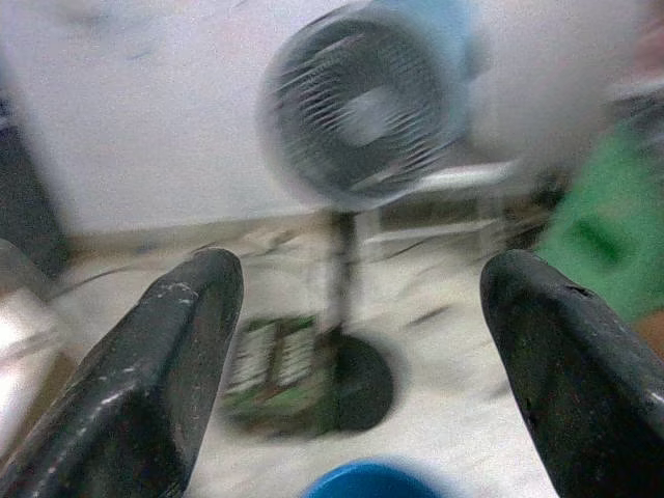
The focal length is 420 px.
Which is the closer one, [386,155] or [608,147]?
[386,155]

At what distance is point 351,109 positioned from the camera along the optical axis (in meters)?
0.53

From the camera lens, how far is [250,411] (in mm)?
809

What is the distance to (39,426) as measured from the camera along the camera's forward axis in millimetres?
53

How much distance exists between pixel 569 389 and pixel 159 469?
0.207 ft

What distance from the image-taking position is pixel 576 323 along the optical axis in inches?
2.60

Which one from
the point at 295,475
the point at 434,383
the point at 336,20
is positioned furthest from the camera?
the point at 434,383

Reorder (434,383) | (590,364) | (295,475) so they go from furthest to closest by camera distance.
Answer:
(434,383), (295,475), (590,364)

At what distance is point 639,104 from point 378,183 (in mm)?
582

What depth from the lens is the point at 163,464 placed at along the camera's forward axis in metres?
0.06

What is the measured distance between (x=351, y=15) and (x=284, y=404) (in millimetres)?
655

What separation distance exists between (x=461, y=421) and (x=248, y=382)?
457 mm

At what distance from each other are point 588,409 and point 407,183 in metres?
0.53

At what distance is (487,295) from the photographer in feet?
0.33

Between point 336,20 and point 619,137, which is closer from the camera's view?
point 336,20

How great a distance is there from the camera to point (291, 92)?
0.51m

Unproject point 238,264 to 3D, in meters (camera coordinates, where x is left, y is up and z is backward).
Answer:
(0.023, -0.004, -0.100)

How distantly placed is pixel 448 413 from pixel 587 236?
1.704ft

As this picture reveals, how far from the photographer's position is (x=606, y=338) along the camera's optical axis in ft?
0.20

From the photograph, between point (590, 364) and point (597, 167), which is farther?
point (597, 167)

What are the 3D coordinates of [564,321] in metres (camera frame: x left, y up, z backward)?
(-0.037, -0.012, -0.068)

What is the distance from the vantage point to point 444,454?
2.779 ft

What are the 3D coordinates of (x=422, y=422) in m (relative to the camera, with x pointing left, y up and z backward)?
(-0.188, -0.370, -0.900)
